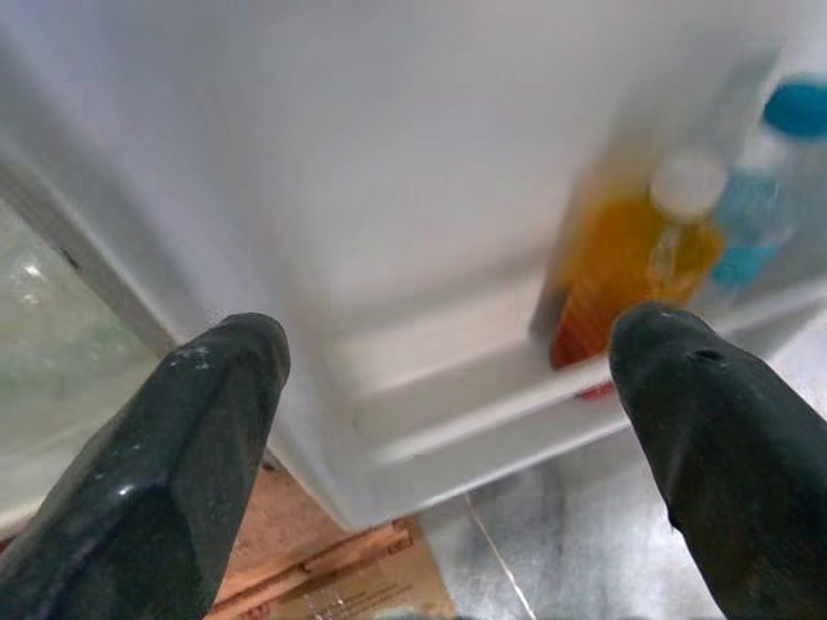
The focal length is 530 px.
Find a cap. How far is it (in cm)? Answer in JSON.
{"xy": [688, 184], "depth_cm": 24.9}
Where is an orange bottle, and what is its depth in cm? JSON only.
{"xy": [653, 246], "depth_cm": 27.9}
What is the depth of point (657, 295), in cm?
29.5
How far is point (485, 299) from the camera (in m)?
0.349
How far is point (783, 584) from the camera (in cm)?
6.0
